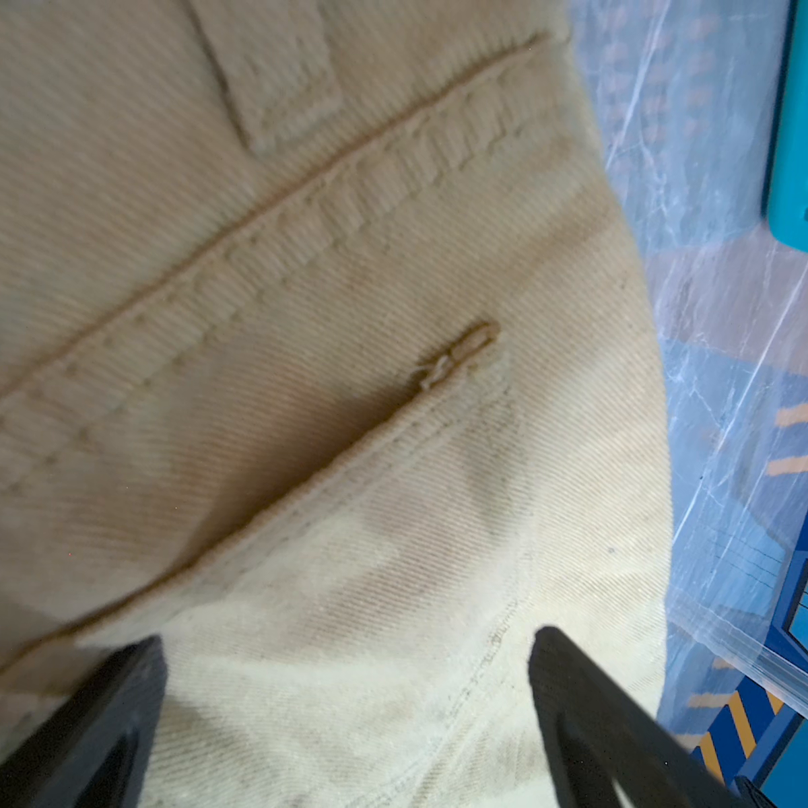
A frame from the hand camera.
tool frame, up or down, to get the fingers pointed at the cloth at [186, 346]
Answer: Up.
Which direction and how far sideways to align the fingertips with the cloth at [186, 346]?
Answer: 1.1 inches left.
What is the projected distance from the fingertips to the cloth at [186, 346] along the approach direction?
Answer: Roughly 0.3 inches.
